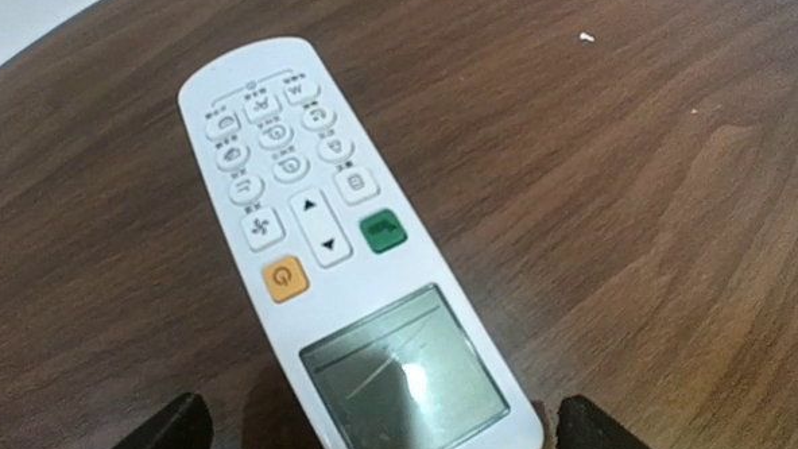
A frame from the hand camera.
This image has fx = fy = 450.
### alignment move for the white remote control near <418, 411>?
Right by 0.8 cm; up by 0.5 cm

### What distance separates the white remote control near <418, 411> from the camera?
9.1 cm

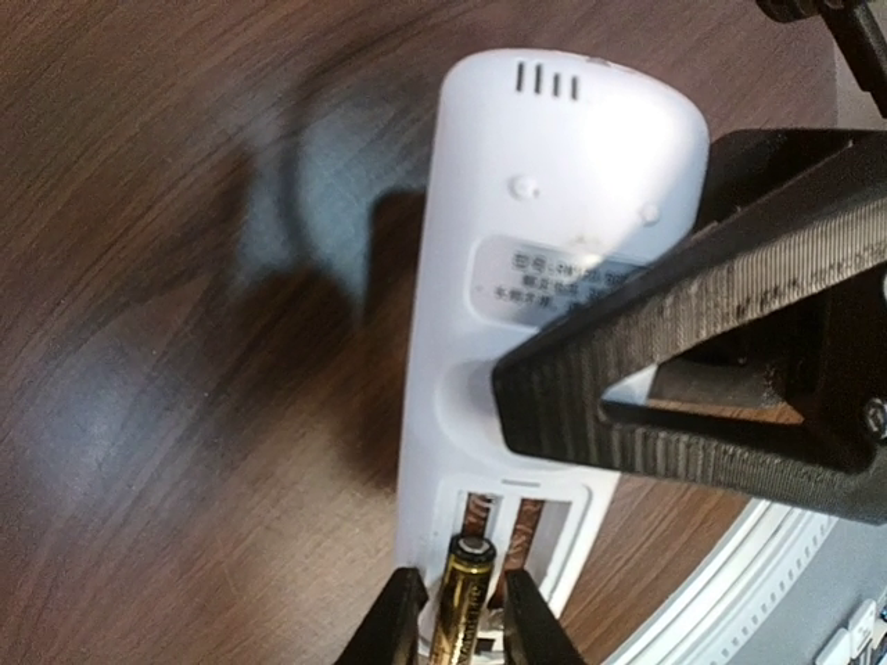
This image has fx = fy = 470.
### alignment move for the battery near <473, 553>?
Right by 0.2 cm; up by 1.3 cm

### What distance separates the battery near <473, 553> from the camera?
8.7 cm

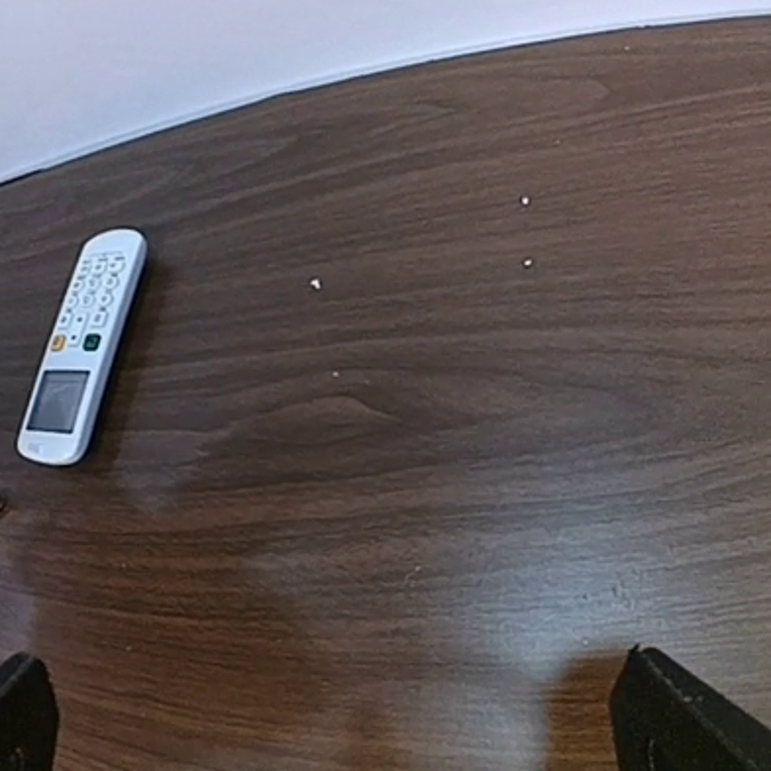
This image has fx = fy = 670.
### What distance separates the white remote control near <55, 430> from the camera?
32.7 cm

